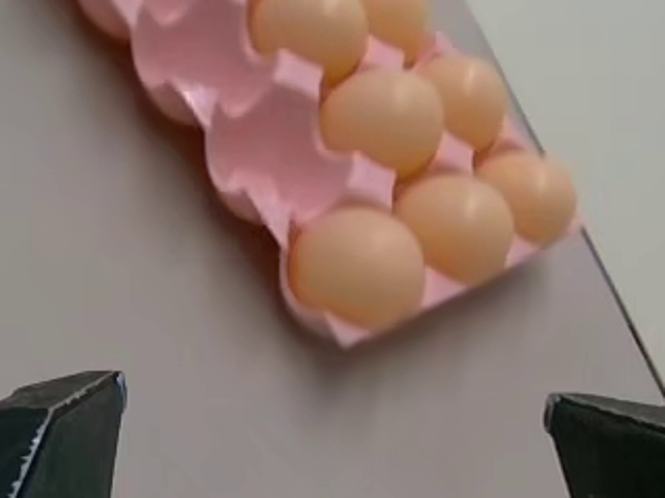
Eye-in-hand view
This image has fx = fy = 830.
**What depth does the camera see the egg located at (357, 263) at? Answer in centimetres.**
Around 23.8 cm.

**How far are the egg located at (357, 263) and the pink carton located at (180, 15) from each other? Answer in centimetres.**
Approximately 11.4 cm.

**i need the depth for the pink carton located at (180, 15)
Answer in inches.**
Roughly 11.0 in from the viewpoint.

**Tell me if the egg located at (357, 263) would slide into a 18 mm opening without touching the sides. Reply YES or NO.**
NO

